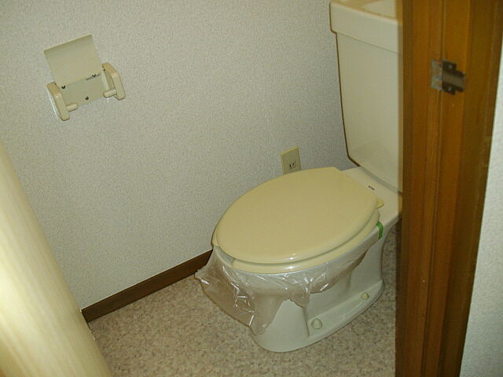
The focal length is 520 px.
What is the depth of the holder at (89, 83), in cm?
130.8
